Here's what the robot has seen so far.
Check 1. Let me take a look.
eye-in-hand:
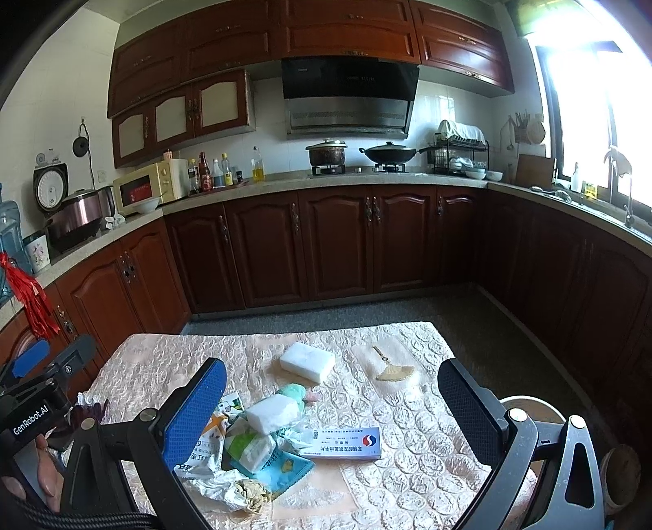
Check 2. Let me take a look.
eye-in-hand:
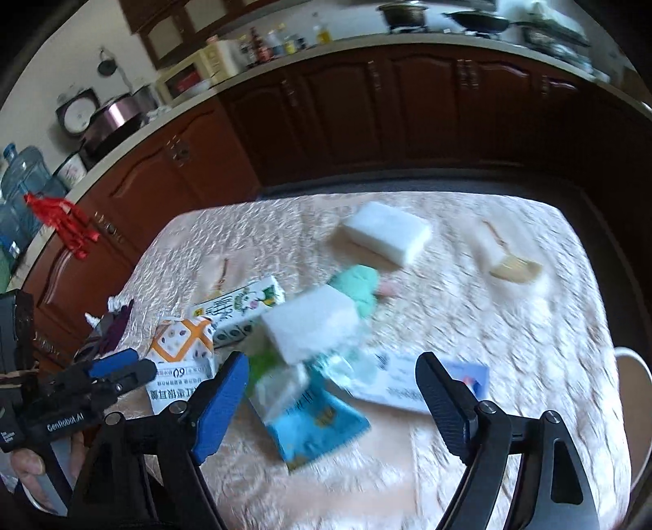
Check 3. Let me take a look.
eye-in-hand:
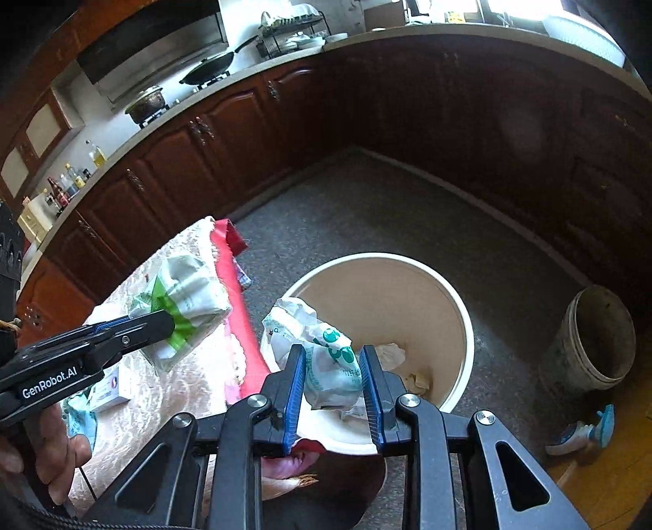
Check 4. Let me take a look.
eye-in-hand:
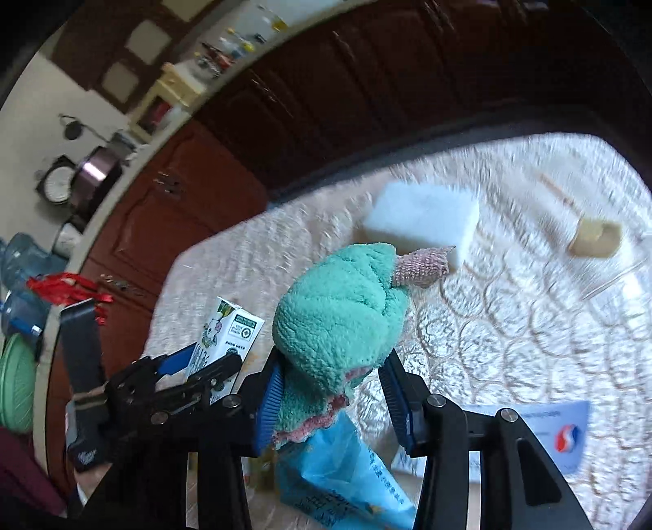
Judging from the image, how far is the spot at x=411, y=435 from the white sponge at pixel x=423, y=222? About 0.15 metres.
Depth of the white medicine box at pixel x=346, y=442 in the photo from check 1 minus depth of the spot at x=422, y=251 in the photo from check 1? About -1.20 metres.
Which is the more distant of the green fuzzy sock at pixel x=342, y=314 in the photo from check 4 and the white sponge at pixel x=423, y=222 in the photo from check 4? The white sponge.
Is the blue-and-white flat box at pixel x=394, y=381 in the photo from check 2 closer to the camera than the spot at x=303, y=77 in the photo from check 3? Yes.
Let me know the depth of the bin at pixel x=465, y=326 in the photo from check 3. About 0.27 metres.
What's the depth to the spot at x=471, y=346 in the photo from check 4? About 0.15 metres.
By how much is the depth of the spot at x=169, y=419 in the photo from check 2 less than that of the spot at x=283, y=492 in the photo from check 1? 0.16 metres.
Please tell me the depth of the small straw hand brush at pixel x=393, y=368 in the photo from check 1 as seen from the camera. About 0.44 metres.
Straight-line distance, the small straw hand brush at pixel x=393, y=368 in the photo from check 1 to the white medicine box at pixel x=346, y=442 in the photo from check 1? About 0.18 metres.
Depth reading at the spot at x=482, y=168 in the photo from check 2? About 1.05 metres.
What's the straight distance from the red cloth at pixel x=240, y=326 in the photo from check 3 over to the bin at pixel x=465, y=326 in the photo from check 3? About 0.27 metres.
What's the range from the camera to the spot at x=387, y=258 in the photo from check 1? About 1.49 metres.
